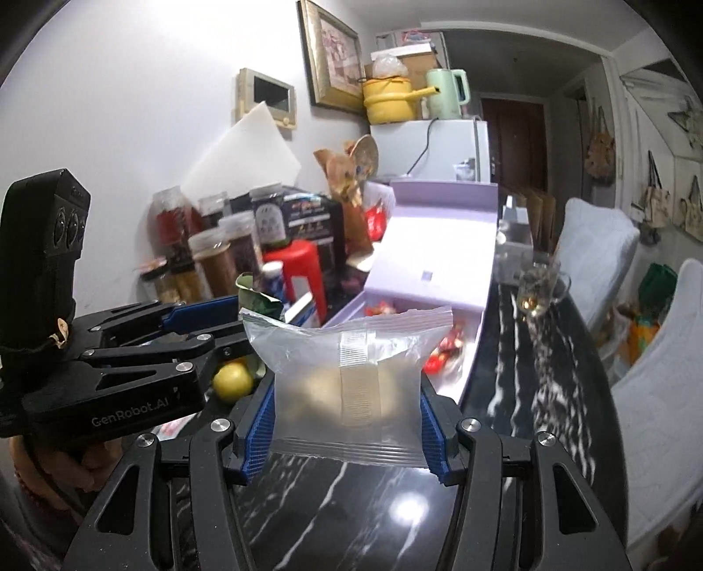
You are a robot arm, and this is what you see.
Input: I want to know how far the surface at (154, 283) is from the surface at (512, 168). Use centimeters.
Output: Around 399.9 centimeters.
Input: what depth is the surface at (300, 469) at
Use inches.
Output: Roughly 10.1 inches from the viewpoint.
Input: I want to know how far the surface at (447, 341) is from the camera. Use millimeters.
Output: It's 357 millimeters away.
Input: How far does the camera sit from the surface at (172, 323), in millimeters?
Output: Somewhere near 145 millimeters.
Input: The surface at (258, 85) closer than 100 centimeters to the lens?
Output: Yes.
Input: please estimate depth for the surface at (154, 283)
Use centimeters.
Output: It's roughly 37.9 centimeters from the lens.
